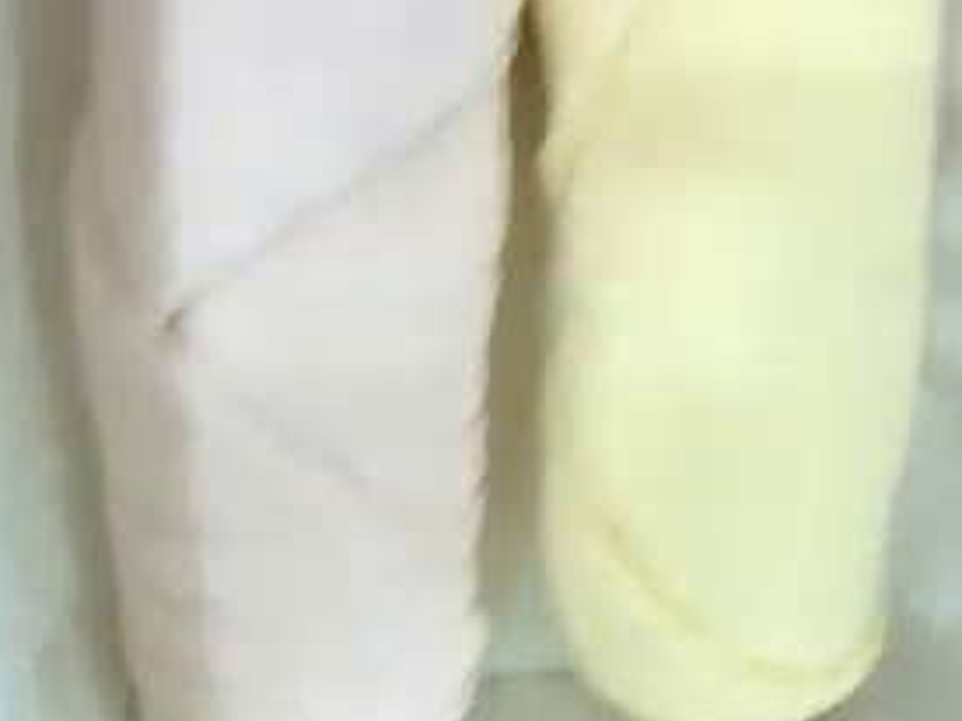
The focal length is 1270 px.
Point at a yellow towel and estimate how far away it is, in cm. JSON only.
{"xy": [732, 201], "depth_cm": 21.7}
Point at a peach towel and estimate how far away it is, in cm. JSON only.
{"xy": [288, 271], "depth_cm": 19.9}
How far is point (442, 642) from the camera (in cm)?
25.1
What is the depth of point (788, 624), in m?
0.263
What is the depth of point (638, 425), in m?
0.244
